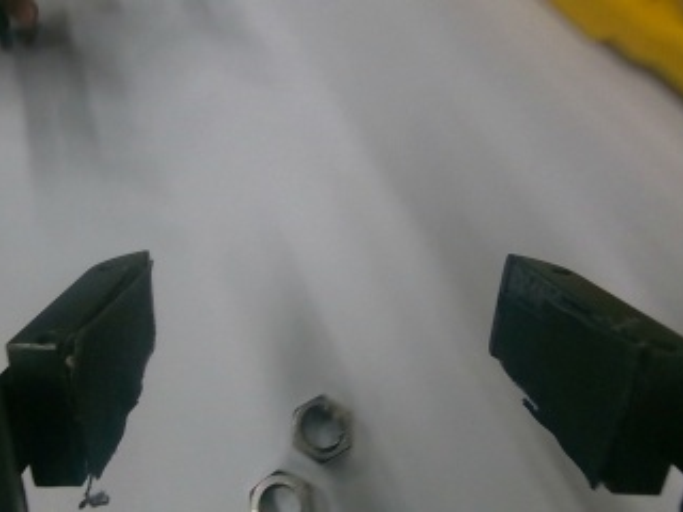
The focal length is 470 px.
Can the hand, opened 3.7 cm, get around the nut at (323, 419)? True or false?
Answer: true
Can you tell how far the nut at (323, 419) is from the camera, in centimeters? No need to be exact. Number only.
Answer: 16
